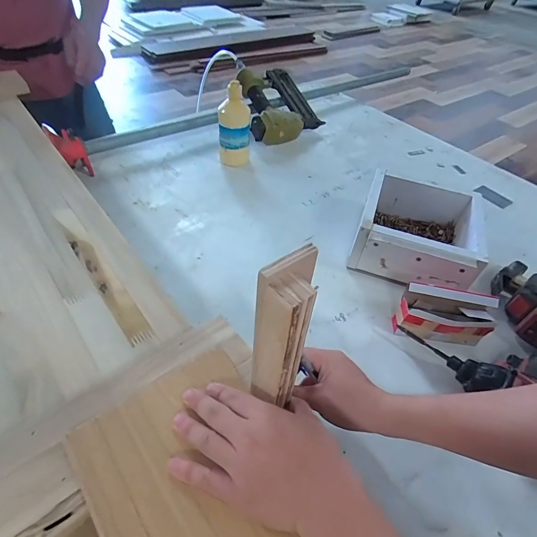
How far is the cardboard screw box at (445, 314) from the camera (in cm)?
52.1
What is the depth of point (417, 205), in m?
0.580
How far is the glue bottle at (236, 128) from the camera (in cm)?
77.9
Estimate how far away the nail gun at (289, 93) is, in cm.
94.8
